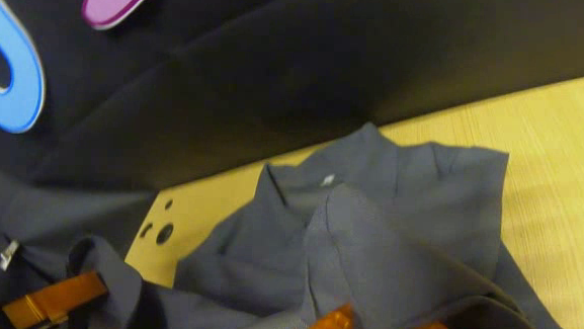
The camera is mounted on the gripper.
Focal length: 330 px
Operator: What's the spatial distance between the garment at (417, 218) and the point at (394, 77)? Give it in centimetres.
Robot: Roughly 17.1 cm.
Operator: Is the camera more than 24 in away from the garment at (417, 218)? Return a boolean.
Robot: False
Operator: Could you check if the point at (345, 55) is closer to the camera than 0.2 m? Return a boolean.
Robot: False
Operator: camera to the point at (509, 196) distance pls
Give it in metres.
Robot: I'd say 0.247 m.
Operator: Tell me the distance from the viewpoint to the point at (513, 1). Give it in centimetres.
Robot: 20.3 cm from the camera.
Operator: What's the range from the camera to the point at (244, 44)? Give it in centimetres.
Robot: 29.5 cm.
